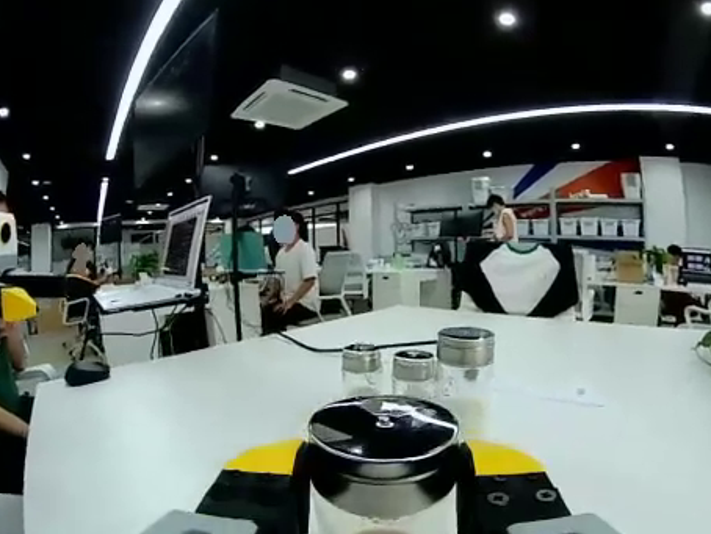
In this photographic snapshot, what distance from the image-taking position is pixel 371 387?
350 millimetres

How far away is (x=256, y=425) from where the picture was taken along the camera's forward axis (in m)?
0.347

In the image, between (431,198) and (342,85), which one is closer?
(342,85)

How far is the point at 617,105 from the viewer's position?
2.257 metres

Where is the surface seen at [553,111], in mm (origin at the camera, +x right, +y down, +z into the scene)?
(2047, -1717, 2782)

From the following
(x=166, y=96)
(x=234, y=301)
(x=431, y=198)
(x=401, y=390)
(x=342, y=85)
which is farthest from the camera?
(x=431, y=198)

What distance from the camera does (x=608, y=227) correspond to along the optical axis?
11.641 ft

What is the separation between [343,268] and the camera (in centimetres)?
325.9

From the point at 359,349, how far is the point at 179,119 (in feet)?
2.517

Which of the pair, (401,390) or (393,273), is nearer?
(401,390)

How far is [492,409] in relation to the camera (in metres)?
0.359

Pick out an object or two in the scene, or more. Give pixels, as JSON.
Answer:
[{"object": "white table", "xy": [700, 470]}]

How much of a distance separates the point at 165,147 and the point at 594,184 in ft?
17.419

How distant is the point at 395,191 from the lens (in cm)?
566.9

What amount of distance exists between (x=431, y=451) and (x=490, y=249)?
1.279 m

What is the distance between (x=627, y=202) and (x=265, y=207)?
456.1 cm

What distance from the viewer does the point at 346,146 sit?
4.697 m

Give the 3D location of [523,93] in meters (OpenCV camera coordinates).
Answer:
(1.879, -2.074, 3.089)
